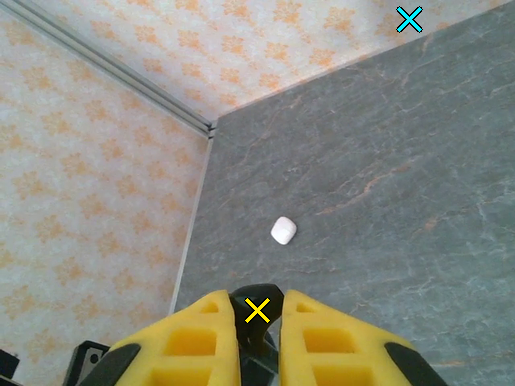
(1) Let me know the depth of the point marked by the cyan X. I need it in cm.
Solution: 53.7
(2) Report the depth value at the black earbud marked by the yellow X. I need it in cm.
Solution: 8.6
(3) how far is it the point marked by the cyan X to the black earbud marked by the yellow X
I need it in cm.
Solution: 61.5
